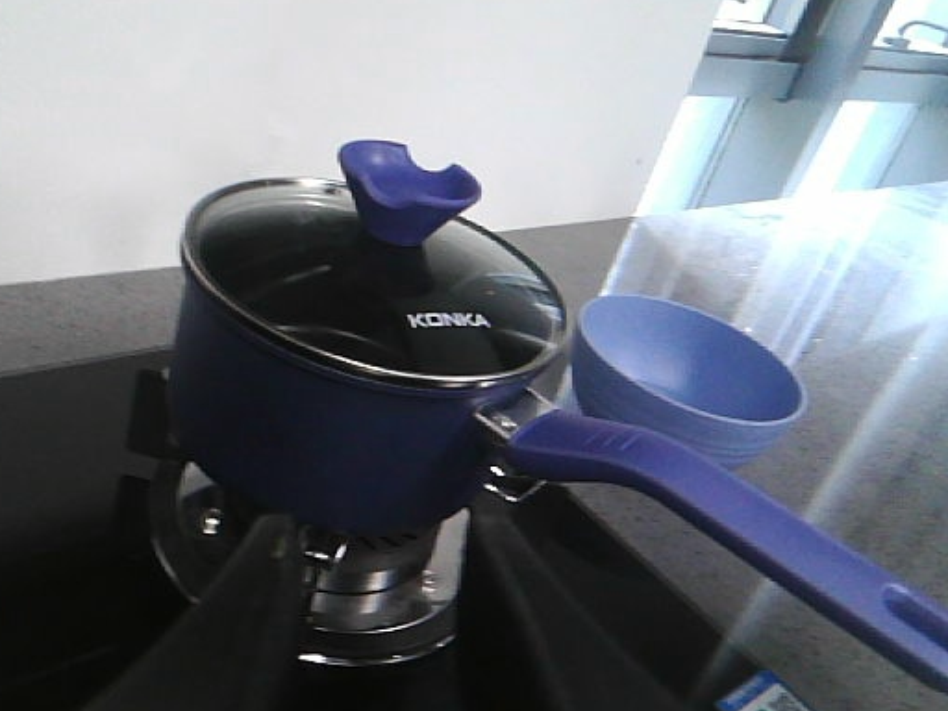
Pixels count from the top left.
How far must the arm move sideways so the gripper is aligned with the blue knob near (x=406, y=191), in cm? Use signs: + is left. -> -1.1
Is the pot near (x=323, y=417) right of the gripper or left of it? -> left
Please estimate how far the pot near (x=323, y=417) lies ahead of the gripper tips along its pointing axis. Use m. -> 0.196
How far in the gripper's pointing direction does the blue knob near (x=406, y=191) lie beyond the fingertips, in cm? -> 26.0
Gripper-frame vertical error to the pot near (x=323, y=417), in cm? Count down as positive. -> 7.4
